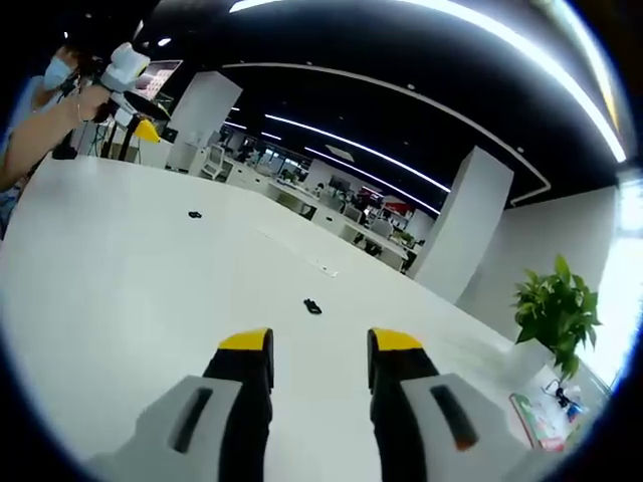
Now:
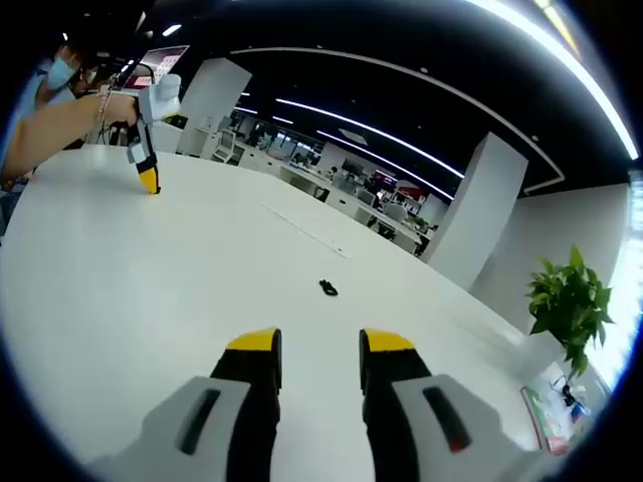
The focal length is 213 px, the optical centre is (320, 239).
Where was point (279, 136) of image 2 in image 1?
[267, 151]
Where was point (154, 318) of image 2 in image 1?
[150, 335]
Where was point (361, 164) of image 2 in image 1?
[348, 180]
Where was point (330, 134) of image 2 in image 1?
[317, 150]
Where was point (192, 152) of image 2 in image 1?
[181, 166]
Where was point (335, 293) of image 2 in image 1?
[319, 312]
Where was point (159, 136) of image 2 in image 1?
[148, 148]
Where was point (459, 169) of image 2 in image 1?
[445, 183]
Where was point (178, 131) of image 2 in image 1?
[168, 144]
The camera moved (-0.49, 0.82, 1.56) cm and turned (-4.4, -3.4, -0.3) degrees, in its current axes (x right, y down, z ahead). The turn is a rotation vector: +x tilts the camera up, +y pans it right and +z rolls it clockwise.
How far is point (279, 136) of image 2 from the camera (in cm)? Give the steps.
In image 1: (267, 151)
Lens distortion: too large to triangulate
Depth ≈ 486.9 cm
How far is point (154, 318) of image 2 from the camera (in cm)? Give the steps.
In image 1: (150, 335)
Lens distortion: too large to triangulate
Depth ≈ 12.2 cm
